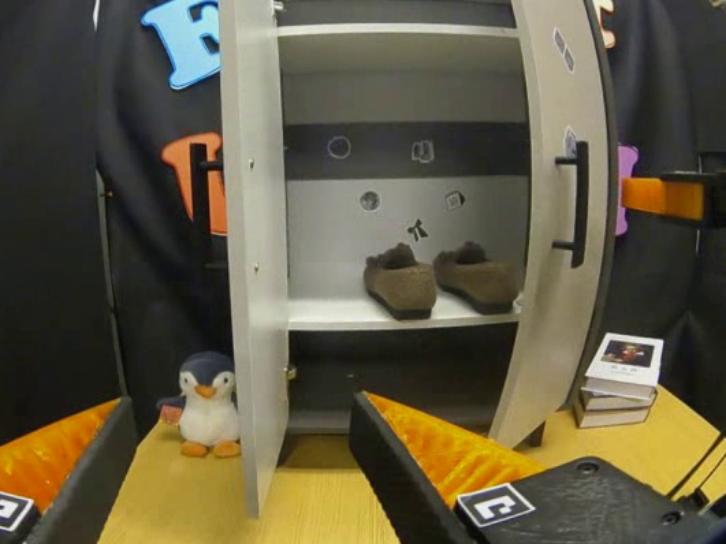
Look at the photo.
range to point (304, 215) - 81.5 cm.
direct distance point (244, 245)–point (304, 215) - 50.5 cm.
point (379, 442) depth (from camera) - 13.3 cm.
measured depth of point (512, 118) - 79.4 cm.
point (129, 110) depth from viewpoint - 89.6 cm.
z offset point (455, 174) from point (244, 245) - 49.7 cm.
